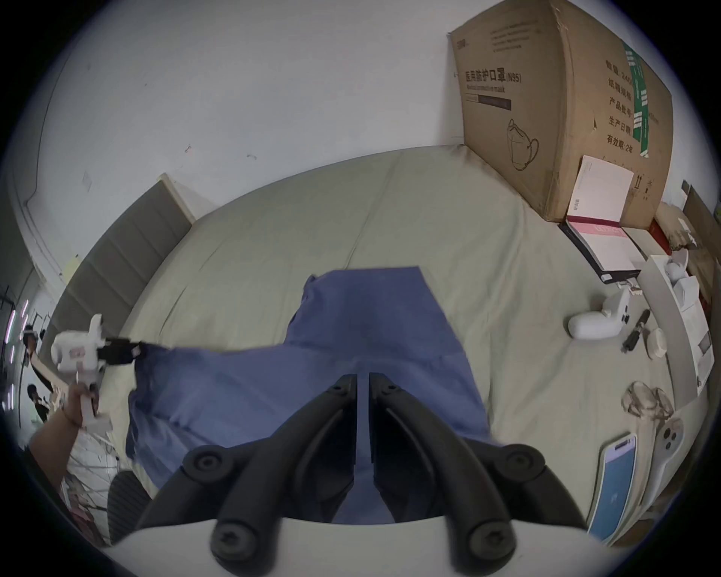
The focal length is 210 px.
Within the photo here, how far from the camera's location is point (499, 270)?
0.271m

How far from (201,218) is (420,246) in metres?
1.250

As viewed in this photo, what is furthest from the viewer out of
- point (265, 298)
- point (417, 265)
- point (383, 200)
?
point (383, 200)

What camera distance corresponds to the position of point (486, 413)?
0.556ft

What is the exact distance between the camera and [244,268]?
1.449 feet

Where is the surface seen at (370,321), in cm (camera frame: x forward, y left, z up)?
(26.8, -1.3, -4.1)

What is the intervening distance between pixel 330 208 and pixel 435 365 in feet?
1.435

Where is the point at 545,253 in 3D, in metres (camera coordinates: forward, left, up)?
(0.265, -0.309, 0.060)

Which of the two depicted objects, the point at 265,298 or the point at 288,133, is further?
the point at 288,133

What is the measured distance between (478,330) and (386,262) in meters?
0.172

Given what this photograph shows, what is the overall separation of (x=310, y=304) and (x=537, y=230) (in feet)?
1.408

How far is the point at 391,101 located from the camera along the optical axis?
603 millimetres

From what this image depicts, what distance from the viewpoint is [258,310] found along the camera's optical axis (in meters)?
0.340

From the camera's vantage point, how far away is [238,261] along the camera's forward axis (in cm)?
47.0

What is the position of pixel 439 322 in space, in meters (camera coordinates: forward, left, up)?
(0.248, -0.097, -0.041)

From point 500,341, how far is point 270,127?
1.036m

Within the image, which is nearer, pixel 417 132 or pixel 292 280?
pixel 292 280

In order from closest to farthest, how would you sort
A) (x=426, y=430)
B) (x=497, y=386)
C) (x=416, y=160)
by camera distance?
(x=426, y=430), (x=497, y=386), (x=416, y=160)

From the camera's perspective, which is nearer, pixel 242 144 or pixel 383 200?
pixel 383 200

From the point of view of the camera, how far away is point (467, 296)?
26.1cm

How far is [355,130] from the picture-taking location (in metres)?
0.704

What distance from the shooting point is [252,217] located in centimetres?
63.9

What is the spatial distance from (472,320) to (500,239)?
17.4cm
